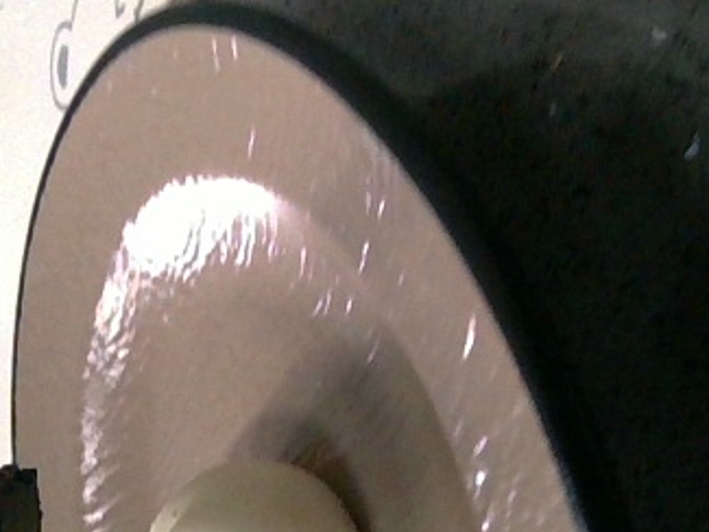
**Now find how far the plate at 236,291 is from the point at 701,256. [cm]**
About 9.5 centimetres

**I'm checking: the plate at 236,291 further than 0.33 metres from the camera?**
No

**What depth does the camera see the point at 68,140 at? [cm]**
About 20.2 centimetres

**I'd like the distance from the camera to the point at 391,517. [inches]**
About 6.1 inches

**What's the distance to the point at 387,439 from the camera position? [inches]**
About 6.1 inches

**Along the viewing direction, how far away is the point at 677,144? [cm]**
About 13.4 centimetres

